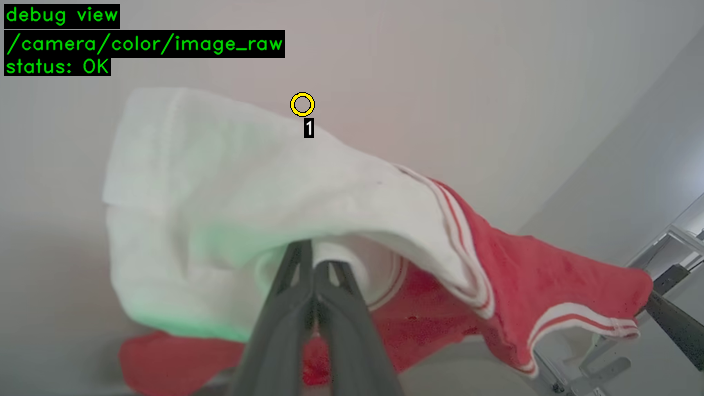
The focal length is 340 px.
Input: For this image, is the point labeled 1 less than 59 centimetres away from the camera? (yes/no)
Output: Yes
